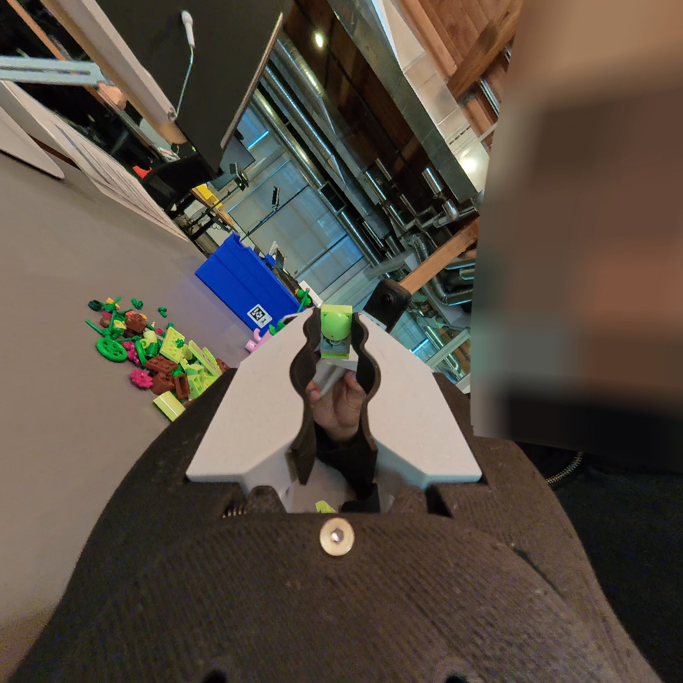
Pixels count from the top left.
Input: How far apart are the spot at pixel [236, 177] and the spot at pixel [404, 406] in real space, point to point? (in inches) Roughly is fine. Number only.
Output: 163
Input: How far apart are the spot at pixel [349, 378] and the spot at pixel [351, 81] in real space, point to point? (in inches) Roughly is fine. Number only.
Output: 192
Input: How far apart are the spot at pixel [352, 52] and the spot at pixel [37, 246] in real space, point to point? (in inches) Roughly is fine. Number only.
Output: 183
